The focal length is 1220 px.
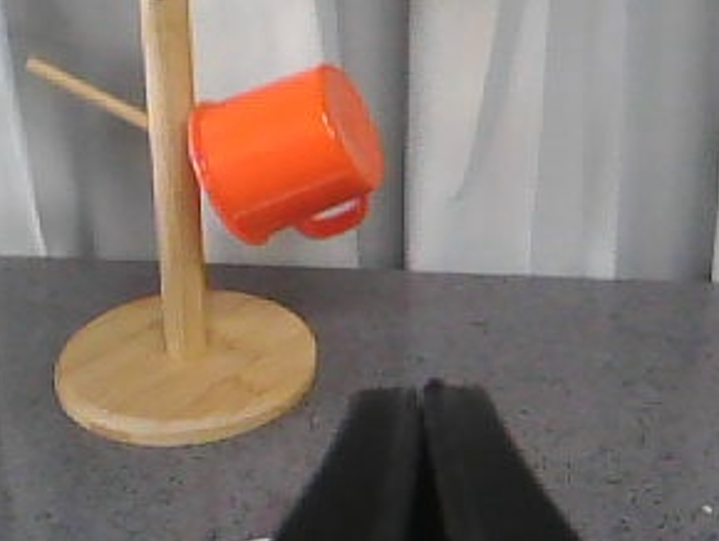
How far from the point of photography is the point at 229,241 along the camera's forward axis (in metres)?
0.751

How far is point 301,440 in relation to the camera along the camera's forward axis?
1.947ft

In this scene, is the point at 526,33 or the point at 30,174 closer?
the point at 526,33

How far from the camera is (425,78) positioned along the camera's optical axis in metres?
0.689

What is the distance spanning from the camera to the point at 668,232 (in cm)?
73.5

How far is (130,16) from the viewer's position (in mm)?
733

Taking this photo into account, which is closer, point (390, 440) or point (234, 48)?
point (390, 440)

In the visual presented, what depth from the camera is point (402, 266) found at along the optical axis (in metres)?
0.759

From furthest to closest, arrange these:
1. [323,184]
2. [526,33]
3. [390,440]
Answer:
[526,33]
[323,184]
[390,440]

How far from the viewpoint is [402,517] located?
0.090m

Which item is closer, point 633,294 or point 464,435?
point 464,435

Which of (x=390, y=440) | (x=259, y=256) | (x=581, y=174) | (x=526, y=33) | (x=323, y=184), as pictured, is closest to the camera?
(x=390, y=440)

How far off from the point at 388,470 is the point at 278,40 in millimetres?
597

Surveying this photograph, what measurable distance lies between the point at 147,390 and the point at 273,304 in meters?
0.100

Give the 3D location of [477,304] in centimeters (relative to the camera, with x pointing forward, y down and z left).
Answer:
(70.6, 1.9, -6.8)

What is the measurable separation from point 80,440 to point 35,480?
0.107ft

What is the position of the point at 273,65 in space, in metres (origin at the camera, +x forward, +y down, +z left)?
(0.683, -0.115, 0.048)

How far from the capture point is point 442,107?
2.268ft

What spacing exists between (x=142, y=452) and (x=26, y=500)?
2.19 inches

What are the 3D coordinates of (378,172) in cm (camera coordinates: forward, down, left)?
(57.8, -4.7, -0.9)

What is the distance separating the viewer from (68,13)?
0.716 meters

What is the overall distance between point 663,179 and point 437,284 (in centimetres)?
14.8

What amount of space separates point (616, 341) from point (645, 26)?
0.175 m
